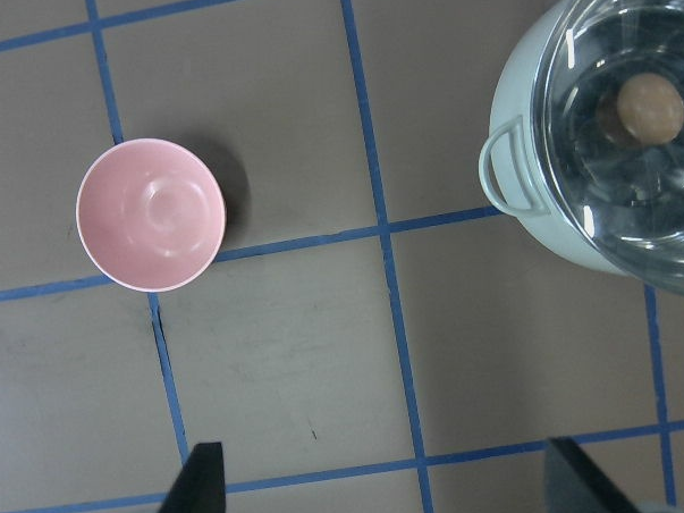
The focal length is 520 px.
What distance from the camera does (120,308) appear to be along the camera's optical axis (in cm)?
53.1

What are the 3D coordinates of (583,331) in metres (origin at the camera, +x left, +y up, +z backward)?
(-0.233, -0.073, -0.506)

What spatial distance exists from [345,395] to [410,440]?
8.0cm

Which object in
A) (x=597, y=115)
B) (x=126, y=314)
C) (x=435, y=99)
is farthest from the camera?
(x=126, y=314)

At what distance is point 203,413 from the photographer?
53.8 cm

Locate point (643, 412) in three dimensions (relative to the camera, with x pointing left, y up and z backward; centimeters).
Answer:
(-29.5, -15.3, -51.1)

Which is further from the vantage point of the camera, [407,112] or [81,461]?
[81,461]

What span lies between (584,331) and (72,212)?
0.518m

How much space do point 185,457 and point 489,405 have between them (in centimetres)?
31.6

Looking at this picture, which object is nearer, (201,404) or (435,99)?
(435,99)

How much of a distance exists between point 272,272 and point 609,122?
32.7 cm

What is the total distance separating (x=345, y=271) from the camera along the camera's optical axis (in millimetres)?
514

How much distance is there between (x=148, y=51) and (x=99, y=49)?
1.90 inches

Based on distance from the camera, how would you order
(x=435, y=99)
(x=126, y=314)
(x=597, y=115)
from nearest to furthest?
1. (x=597, y=115)
2. (x=435, y=99)
3. (x=126, y=314)

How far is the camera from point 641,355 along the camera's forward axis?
505mm

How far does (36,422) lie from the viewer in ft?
1.803

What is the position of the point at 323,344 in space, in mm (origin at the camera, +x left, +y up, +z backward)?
(18, -88, -523)

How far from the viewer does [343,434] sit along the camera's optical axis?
1.743 feet

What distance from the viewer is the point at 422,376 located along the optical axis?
0.520m

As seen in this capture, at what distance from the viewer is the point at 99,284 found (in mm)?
530

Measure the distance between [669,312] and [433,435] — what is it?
255mm

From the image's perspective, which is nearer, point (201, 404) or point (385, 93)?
point (385, 93)

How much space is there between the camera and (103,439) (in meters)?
0.547
